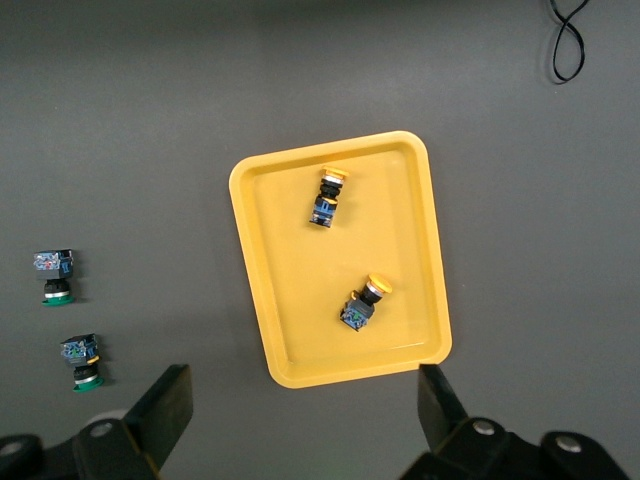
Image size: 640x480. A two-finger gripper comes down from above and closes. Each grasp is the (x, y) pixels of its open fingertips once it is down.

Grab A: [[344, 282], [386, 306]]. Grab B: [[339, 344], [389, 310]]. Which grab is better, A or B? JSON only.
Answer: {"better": "A", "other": "slips"}

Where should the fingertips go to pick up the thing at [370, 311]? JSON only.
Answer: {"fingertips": [[346, 287], [379, 309]]}

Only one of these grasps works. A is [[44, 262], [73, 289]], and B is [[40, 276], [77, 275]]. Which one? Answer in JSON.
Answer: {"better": "B", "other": "too_narrow"}

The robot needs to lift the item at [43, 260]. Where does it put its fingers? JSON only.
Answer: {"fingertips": [[55, 245], [74, 303]]}

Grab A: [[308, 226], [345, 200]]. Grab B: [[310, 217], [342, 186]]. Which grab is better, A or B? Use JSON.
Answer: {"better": "A", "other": "finger_hits_object"}

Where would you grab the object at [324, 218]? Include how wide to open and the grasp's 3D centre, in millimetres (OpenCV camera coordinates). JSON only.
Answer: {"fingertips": [[311, 189], [345, 202]], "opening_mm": 50, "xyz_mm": [8, -63, 534]}

